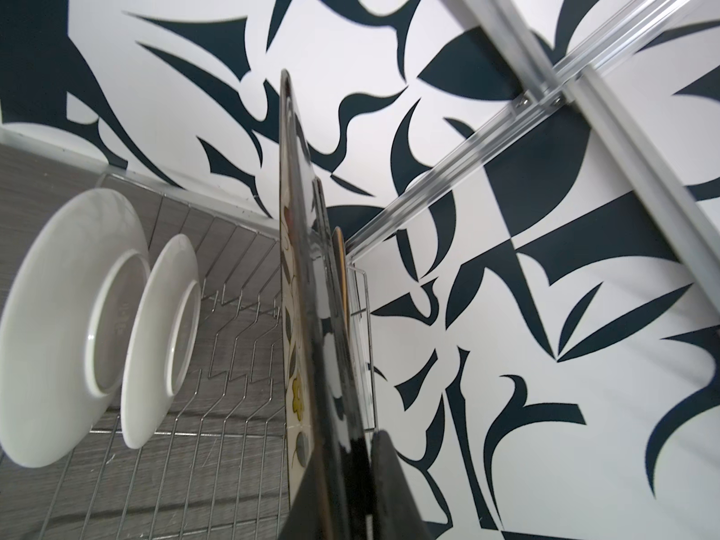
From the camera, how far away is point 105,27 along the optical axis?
297 mm

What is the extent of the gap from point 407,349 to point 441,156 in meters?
0.317

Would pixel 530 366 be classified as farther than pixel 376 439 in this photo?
Yes

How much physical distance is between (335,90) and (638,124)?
13.45 inches

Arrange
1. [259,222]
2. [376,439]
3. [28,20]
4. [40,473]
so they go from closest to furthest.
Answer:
[376,439] < [40,473] < [28,20] < [259,222]

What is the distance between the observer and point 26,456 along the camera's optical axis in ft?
0.587

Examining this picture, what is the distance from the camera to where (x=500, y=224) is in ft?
1.477

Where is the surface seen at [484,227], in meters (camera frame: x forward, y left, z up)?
(0.470, -0.190, 0.061)

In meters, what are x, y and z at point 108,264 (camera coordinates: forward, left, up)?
(0.213, 0.181, 0.004)

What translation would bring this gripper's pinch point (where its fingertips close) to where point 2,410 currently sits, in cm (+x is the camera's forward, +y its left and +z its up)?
(6.4, 19.0, -2.0)

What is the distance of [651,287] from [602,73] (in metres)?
0.251

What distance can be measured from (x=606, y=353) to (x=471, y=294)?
17.1 cm

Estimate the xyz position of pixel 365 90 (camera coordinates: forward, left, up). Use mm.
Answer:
(397, -6, 219)

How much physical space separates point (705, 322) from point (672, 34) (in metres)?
0.294

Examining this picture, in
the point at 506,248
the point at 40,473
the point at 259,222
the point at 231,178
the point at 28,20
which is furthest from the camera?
the point at 259,222

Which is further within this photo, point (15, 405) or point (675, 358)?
point (675, 358)

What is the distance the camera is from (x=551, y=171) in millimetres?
411

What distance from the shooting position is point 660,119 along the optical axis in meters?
0.337

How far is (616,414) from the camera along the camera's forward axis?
31.8 cm

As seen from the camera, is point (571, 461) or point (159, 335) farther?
point (571, 461)

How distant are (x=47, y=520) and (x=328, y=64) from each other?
0.494 m

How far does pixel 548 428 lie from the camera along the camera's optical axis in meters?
0.359

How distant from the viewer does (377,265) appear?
2.089 feet

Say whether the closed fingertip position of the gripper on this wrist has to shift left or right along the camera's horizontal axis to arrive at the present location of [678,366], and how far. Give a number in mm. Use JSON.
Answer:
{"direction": "right", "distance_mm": 306}

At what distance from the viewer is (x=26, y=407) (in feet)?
0.553

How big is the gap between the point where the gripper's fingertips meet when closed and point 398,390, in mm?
472

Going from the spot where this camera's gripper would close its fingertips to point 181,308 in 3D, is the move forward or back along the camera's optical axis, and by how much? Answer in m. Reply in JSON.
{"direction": "forward", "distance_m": 0.157}
